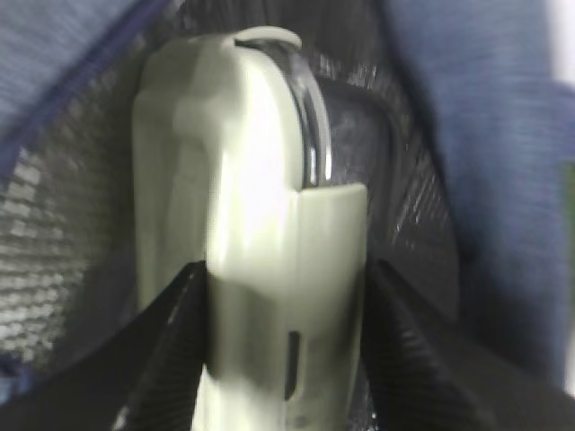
Q1. How far is the point at (358, 285) from me, looking through this camera (m)? A rough figure will do.
A1. The depth is 0.10 m.

Q2. Give the depth of the point at (330, 318) relative to the camera. [m] A rough figure will do.
A2. Depth: 0.09 m.

Q3. What's the range from the camera to the point at (477, 400) (m)? A rough figure will do.
A3. 0.06 m.

Q4. Which has more distance from the camera: the point at (246, 114) or the point at (447, 372)?
A4. I think the point at (246, 114).

